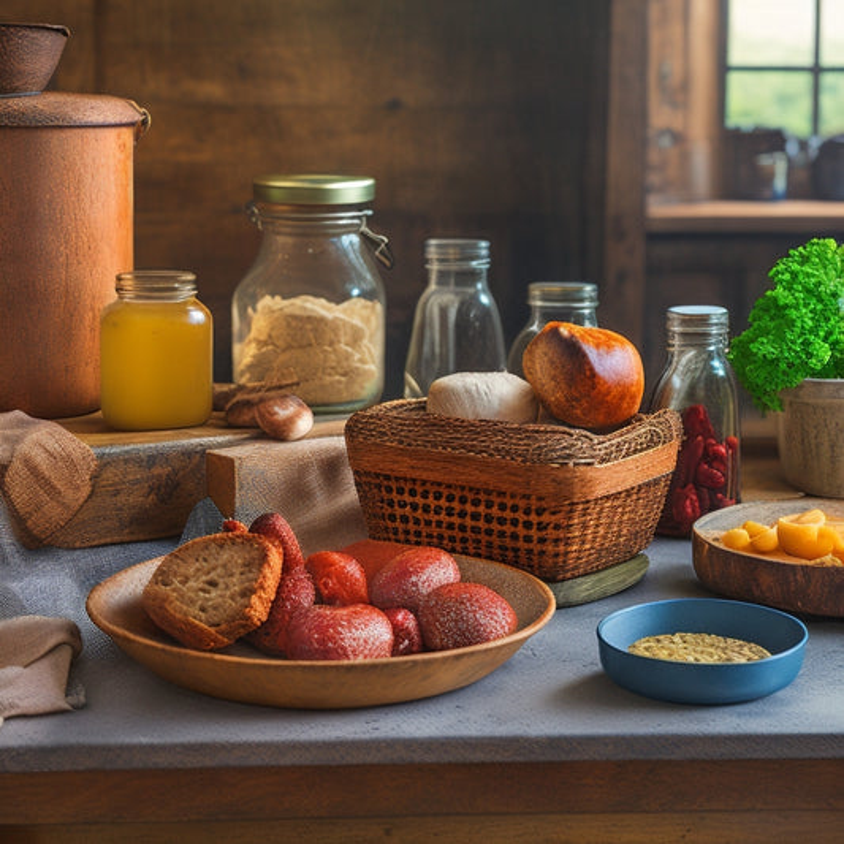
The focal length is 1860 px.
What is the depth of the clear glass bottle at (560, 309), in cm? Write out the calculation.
Edges: (508, 370), (596, 286)
Physical size ≈ 9.9 cm
Size in pixels = √((596 - 508)² + (370 - 286)²) = 122 px
Distance from the camera = focal length × physical size / size in pixels = 1860 × 9.9 / 122 = 150.9 cm
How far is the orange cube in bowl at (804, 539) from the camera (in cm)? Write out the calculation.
Edges: (777, 535), (837, 542)
Physical size ≈ 4.1 cm
Size in pixels = √((837 - 777)² + (542 - 535)²) = 60 px
Distance from the camera = focal length × physical size / size in pixels = 1860 × 4.1 / 60 = 127.1 cm
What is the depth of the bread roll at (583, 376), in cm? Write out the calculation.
Edges: (523, 373), (644, 373)
Physical size ≈ 8.7 cm
Size in pixels = 644 - 523 = 121 px
Distance from the camera = focal length × physical size / size in pixels = 1860 × 8.7 / 121 = 133.7 cm
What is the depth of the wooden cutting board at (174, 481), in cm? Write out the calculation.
Edges: (61, 422), (343, 422)
Physical size ≈ 21.5 cm
Size in pixels = 343 - 61 = 282 px
Distance from the camera = focal length × physical size / size in pixels = 1860 × 21.5 / 282 = 141.8 cm
